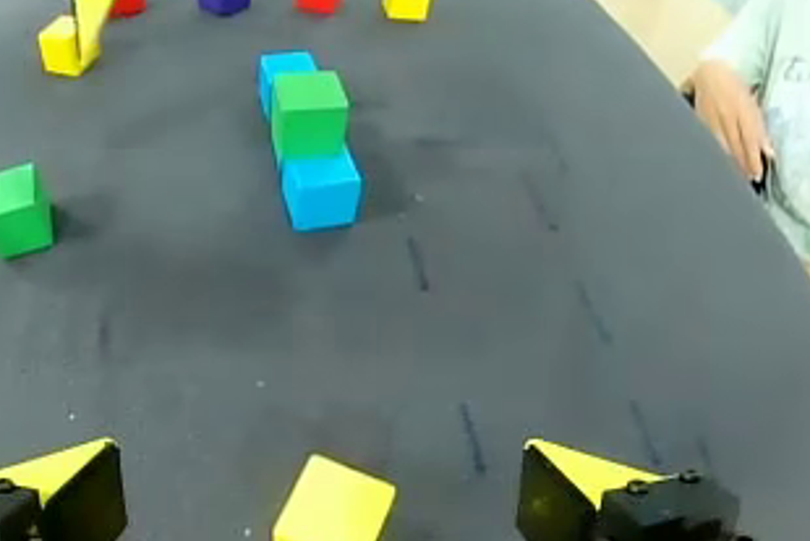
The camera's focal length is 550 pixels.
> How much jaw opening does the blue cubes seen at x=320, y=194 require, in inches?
1.4 inches
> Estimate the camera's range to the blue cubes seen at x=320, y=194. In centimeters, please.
24.9 centimeters
